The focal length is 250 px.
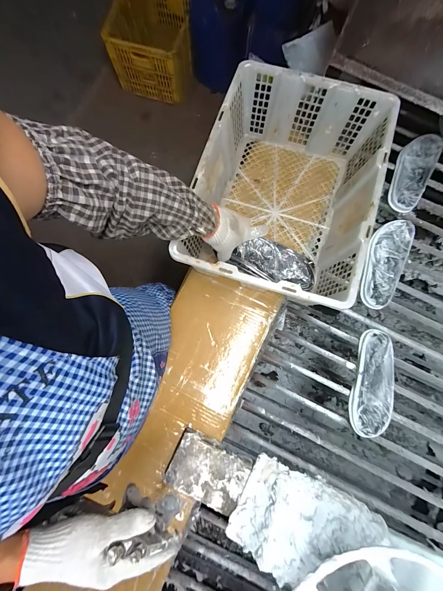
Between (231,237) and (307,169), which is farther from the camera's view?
(307,169)

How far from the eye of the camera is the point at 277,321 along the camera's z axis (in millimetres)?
620

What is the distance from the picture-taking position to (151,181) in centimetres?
36.3

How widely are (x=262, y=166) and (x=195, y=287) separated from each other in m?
0.381

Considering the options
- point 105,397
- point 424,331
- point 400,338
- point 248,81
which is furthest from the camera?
point 424,331

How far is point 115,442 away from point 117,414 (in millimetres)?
38

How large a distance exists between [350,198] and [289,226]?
0.147 m

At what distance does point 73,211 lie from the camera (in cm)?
26.5

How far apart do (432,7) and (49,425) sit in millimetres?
805

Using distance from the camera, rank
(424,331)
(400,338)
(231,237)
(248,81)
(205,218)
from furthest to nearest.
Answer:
(424,331) → (400,338) → (248,81) → (231,237) → (205,218)

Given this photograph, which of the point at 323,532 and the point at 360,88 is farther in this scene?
the point at 360,88

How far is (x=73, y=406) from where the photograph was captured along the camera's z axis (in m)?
0.222

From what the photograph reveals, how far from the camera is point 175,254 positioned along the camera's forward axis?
0.457 m

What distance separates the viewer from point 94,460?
0.293 meters

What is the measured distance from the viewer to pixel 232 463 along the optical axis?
51.8 centimetres

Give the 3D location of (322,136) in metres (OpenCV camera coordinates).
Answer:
(0.259, -0.409, 0.633)

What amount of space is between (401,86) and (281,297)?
19.91 inches

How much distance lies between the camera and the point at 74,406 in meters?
0.224

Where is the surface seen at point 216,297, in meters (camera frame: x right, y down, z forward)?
(-0.011, 0.005, 0.599)

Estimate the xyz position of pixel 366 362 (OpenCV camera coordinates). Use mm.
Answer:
(360, 166, 608)

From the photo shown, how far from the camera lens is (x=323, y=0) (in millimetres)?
772

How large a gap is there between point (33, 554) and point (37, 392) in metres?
0.249

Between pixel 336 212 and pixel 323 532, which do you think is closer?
pixel 323 532
